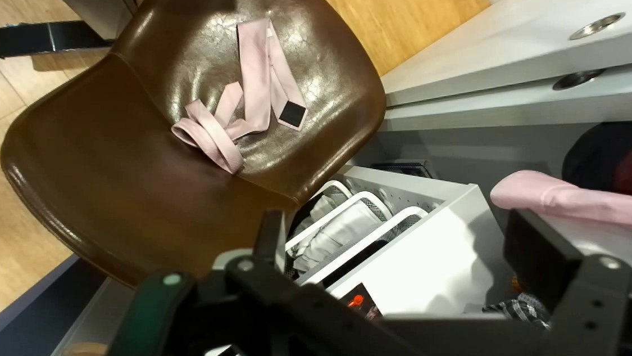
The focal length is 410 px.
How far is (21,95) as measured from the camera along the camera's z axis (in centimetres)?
119.7

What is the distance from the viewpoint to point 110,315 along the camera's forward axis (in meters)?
0.589

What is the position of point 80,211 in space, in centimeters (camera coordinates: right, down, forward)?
(-27.9, 4.0, 48.9)

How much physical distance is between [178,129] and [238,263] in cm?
70.2

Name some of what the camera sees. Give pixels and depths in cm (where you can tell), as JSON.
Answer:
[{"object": "brown chair", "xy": [107, 178], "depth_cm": 56.4}, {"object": "pink tie", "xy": [253, 76]}]

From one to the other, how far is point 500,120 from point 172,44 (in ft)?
1.931

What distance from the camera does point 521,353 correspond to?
0.281 ft

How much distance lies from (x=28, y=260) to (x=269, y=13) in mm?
1076

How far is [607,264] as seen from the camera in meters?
0.115

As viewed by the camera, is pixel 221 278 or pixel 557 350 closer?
pixel 557 350

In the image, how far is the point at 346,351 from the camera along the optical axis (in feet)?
0.256

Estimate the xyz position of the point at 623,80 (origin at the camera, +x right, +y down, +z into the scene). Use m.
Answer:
(0.332, -0.106, 0.445)

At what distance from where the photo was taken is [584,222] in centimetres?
38.9

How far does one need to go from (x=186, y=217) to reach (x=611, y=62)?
59.6cm

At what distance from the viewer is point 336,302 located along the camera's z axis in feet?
0.310

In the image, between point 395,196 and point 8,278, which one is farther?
point 8,278

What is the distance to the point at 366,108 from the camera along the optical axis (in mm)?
896
